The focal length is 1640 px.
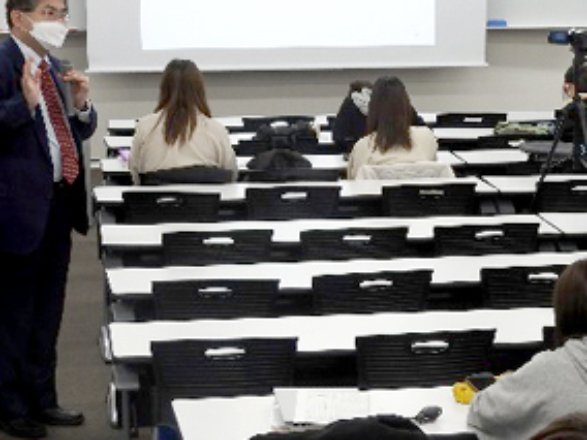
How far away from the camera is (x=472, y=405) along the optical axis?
413 cm

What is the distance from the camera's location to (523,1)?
46.3ft

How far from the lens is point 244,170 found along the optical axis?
8852 millimetres

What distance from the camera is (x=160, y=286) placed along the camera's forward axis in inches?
224

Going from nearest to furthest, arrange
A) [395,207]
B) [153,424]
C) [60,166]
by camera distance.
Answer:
[153,424], [60,166], [395,207]

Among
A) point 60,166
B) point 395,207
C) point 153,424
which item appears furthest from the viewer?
point 395,207

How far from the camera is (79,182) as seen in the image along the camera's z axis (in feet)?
21.1

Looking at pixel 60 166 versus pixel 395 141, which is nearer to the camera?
pixel 60 166

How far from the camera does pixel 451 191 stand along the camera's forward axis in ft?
25.2

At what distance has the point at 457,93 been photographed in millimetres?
14310

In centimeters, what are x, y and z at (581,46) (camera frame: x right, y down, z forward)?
(151, -91, 854)

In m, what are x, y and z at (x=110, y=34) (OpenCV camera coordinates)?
(-1.48, -1.51, 13.55)

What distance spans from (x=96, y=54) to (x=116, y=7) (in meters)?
0.42

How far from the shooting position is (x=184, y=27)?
13.7 m

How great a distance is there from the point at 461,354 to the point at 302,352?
1.66 feet

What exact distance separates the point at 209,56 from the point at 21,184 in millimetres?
7707

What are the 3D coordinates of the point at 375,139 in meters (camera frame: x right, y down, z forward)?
(0.41, -0.40, 8.19)

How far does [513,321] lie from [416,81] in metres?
8.98

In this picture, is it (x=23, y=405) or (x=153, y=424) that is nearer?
(x=153, y=424)

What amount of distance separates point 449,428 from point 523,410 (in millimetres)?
291

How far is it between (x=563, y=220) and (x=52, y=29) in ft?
8.22

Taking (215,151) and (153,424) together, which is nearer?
(153,424)

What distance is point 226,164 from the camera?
8.21 m
